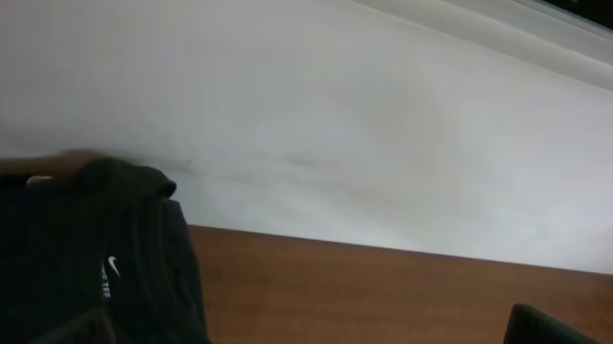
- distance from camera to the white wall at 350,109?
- 387 millimeters
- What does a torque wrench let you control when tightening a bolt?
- How much torque is applied
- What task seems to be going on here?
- Possibly handling a piece of clothing
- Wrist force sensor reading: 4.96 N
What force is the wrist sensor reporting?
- 4.96 N
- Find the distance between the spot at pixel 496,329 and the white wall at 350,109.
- 467 millimeters
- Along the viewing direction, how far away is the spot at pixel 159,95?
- 358 millimeters
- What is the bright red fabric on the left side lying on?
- The fabric is dark, not red; it's by a brown surface.
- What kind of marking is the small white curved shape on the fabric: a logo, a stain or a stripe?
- Logo
